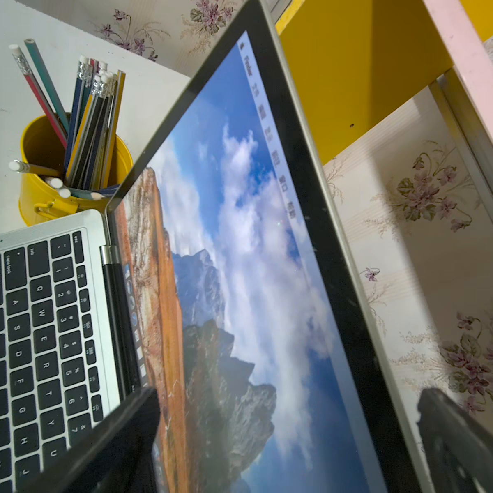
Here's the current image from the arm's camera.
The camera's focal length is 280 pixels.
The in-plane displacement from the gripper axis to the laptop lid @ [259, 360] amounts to 1.2 cm to the left and 2.0 cm down.
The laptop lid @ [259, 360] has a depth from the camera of 13.6 cm.
